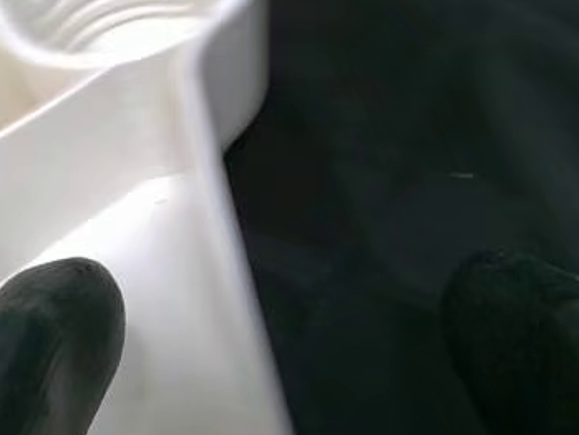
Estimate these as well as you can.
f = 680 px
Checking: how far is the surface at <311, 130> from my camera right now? Approx. 0.133 metres.
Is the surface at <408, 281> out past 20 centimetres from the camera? No.
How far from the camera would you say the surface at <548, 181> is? Approx. 0.126 metres.
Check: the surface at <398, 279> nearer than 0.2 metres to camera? Yes.
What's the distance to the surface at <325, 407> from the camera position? Approx. 0.097 metres.
